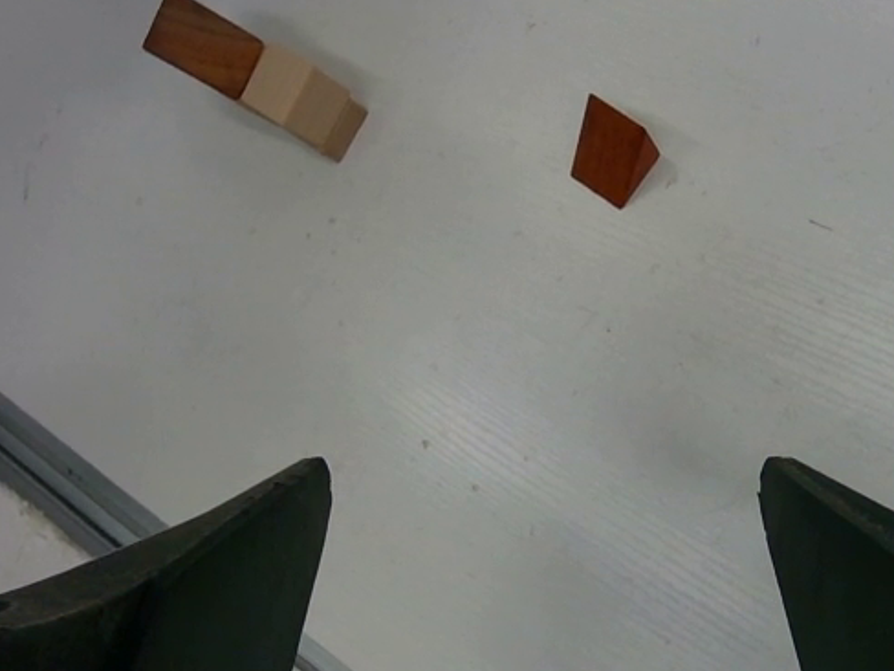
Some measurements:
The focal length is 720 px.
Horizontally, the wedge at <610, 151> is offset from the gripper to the right.
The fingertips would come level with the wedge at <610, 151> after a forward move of 17.3 cm.
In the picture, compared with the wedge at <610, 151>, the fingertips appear lower.
